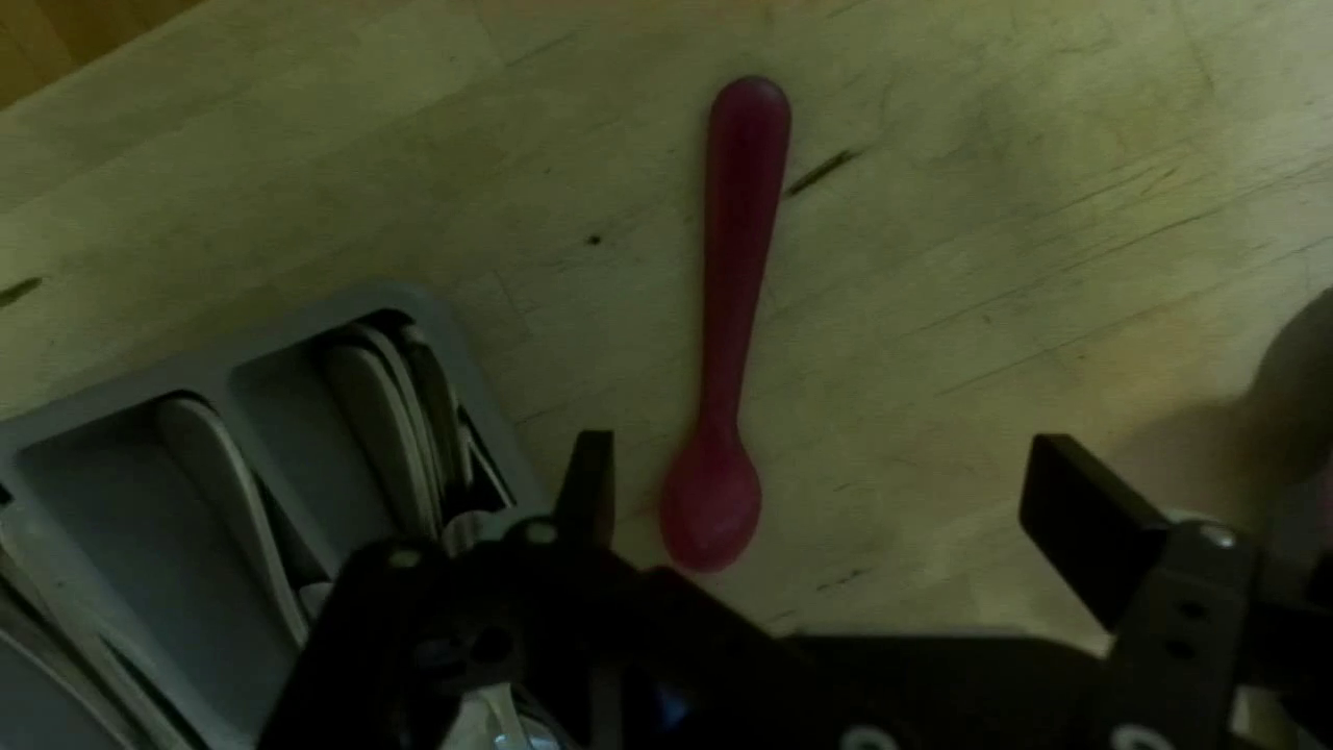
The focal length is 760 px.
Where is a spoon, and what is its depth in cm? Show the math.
Position in the image: (734, 282)
Edge pixels: (704, 573), (749, 76)
Span in the image = √((749 − 704)² + (573 − 76)²) = 499 px
True span ≈ 15.7 cm
Depth = focal length × true span ÷ span in the image = 760 × 15.7 ÷ 499 = 23.9 cm
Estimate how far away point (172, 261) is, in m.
0.219
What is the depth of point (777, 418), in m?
0.243
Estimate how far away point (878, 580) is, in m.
0.267
